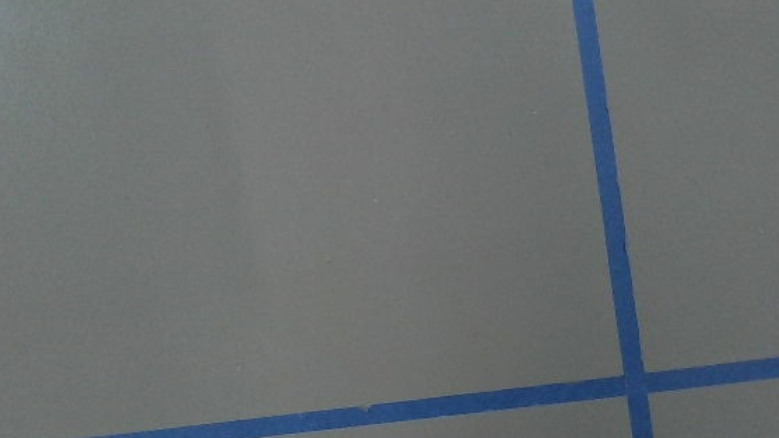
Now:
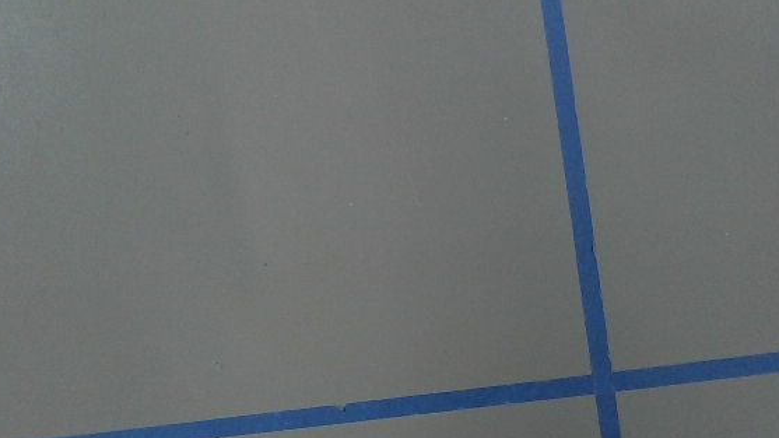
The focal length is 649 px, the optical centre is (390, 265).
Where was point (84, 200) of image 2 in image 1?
[101, 197]
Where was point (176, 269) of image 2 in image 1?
[196, 267]
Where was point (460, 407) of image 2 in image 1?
[488, 409]
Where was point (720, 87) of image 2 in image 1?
[757, 80]
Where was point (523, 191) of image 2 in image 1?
[553, 187]
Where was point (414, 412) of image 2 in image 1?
[441, 413]
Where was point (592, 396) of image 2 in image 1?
[623, 398]
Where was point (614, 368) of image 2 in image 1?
[647, 369]
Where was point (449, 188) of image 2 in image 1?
[477, 184]
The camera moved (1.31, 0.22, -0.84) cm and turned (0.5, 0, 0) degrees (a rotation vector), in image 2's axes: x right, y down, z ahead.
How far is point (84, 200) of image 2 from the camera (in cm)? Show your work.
Match in image 1: (101, 197)
Lens distortion: small
With the camera's turn undone = (101, 197) rotated by (-0.5, 0, 0) degrees = (101, 203)
Parallax in x = 101 - 84 = 17 px
Pixels from centre = 101 - 390 = -289 px
Depth = (focal length * move right - pixels from centre * move ahead) / parallax = (649 * 1.31 - (-289) * (-0.84)) / 17 = (850.19 - 242.76) / 17 = 607.43 / 17 = 35.7 cm
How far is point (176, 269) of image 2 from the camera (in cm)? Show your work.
Match in image 1: (196, 267)
Lens distortion: small
With the camera's turn undone = (196, 267) rotated by (-0.5, 0, 0) degrees = (196, 273)
Parallax in x = 196 - 176 = 20 px
Pixels from centre = 196 - 390 = -194 px
Depth = (focal length * move right - pixels from centre * move ahead) / parallax = (649 * 1.31 - (-194) * (-0.84)) / 20 = (850.19 - 162.96) / 20 = 687.23 / 20 = 34.4 cm
